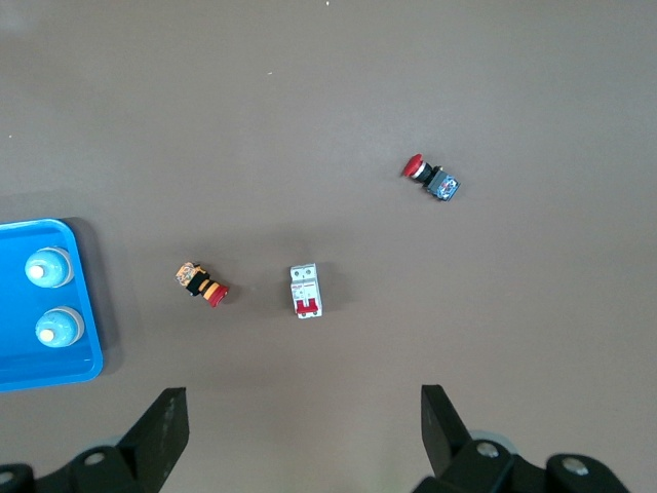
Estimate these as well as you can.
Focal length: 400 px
<question>In this image, how far are the gripper's fingertips from the white circuit breaker? (in centimeters) Tell me briefly.</question>
<answer>Measured from the fingertips, the white circuit breaker is 40.6 cm away.</answer>
